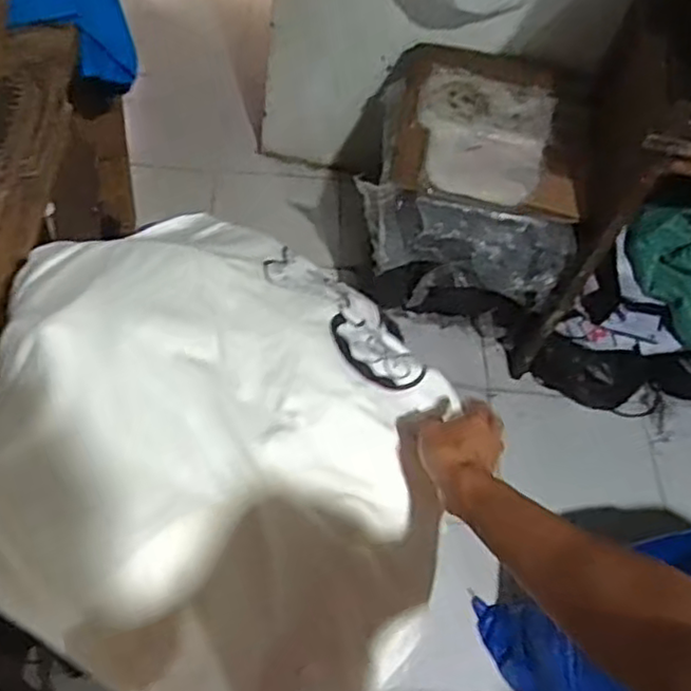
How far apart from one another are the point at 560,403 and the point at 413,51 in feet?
3.511

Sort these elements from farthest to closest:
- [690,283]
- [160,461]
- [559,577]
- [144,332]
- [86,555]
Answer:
[690,283] > [144,332] > [160,461] > [86,555] > [559,577]

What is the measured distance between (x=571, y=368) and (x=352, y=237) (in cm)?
73.6

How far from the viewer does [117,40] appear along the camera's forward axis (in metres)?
1.372

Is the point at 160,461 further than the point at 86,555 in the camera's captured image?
Yes

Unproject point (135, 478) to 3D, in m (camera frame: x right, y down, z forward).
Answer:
(-0.199, 0.128, 0.605)

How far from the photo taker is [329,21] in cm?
220.6

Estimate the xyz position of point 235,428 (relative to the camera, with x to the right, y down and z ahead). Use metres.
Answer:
(-0.111, 0.086, 0.648)

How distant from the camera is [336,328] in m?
0.746

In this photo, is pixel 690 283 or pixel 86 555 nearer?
pixel 86 555

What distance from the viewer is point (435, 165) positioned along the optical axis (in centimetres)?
182.4

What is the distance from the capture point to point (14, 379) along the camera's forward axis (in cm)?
64.5

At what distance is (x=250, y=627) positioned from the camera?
582 mm

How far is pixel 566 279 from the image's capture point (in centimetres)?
179.4

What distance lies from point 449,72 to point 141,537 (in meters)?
1.743

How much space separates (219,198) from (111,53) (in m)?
1.125

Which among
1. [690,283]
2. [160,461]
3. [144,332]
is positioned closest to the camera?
[160,461]

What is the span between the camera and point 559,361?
1.949m

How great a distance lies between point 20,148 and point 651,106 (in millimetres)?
1164

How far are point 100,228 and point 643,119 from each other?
1.309 metres

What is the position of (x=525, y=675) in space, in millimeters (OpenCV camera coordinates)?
(371, 706, 1413)

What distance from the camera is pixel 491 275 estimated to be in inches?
69.74

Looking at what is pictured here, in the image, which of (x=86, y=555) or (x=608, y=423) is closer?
(x=86, y=555)
